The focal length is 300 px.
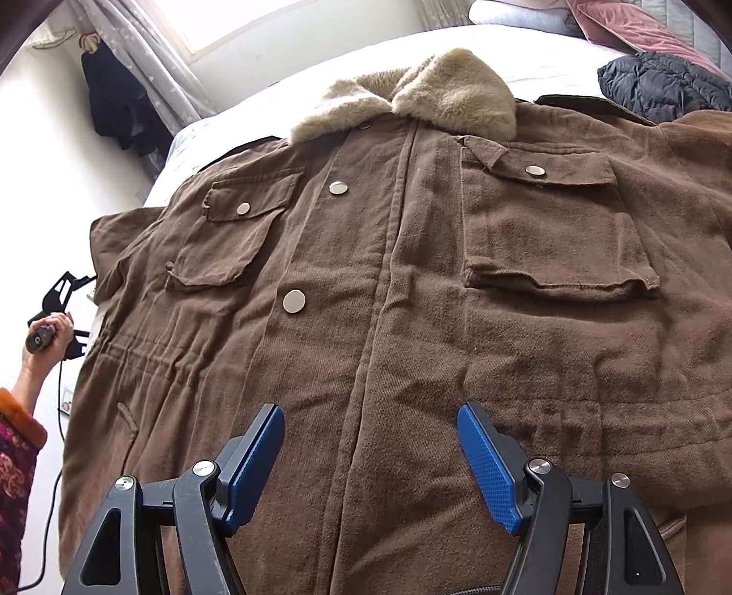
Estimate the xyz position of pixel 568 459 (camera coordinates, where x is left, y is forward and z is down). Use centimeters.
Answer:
(-8.1, 8.5, 6.3)

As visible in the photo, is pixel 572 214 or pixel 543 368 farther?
pixel 572 214

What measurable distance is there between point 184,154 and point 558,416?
40.93 inches

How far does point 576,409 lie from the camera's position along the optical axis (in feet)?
0.30

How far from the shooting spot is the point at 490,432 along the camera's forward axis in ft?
0.28

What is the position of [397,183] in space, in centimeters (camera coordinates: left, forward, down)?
(-2.4, 22.2, -9.0)

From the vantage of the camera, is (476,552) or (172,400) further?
(172,400)

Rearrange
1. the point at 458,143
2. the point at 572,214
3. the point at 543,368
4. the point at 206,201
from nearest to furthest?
the point at 543,368 < the point at 572,214 < the point at 458,143 < the point at 206,201

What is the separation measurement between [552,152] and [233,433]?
0.31 metres

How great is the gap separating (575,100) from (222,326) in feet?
1.31

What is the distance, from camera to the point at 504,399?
4.31 inches

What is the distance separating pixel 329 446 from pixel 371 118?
0.31 meters

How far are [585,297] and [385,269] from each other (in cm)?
11.4

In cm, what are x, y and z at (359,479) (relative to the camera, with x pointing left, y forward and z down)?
(0.3, 10.6, 7.4)

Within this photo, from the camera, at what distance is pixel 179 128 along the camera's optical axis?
1.41m

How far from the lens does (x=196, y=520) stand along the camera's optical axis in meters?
0.04

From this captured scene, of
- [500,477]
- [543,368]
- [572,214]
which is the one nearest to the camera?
[500,477]

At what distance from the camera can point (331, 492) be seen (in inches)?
4.35

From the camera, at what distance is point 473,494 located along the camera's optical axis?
0.09 metres

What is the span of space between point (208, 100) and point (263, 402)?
226.2 centimetres

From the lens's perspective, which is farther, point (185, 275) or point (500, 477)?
point (185, 275)

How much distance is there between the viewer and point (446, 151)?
0.22 m

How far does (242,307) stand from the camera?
201mm
